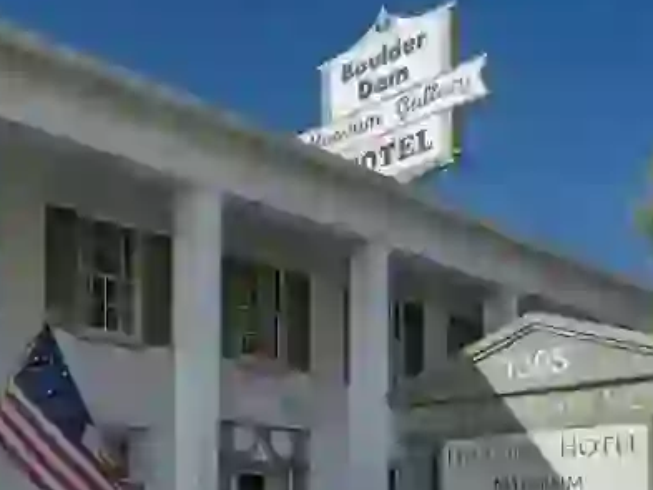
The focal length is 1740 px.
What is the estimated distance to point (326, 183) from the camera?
66.1ft

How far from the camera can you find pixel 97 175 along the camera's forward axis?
61.1ft

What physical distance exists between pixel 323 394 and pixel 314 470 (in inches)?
41.0

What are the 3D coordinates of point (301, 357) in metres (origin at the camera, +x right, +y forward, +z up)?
(-0.34, 23.44, -1.52)

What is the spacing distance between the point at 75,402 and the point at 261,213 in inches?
191

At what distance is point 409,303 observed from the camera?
26.2m

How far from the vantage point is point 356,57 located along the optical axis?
29.3 m

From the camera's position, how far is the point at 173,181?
17739 millimetres

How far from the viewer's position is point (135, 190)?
769 inches

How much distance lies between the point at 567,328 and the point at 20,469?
4946mm

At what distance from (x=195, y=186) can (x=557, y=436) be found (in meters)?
4.69

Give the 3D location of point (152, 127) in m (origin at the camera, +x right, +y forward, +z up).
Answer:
(-1.73, 17.24, 1.17)

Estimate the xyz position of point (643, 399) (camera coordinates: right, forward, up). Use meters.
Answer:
(2.64, 15.04, -1.30)

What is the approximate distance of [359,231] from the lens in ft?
68.4

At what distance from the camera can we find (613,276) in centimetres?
2901

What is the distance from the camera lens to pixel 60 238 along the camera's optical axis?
63.4ft

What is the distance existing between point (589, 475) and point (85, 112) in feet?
18.6
